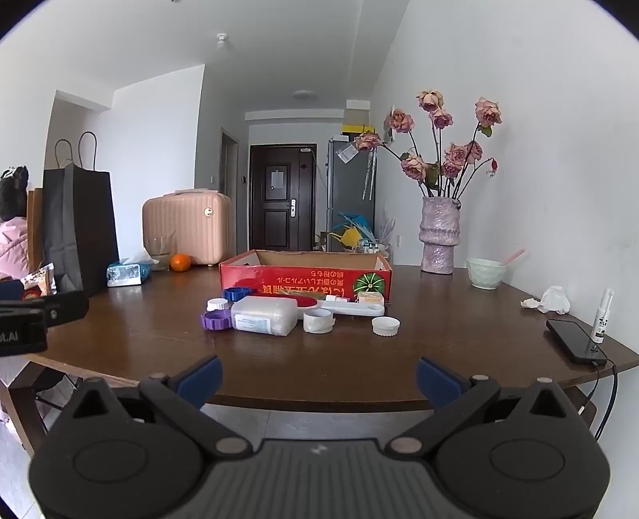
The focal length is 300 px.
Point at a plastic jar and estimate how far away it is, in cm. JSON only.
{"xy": [264, 316], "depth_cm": 40.7}
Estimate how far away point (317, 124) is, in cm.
464.7
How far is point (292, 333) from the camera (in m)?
0.43
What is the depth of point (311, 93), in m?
3.60
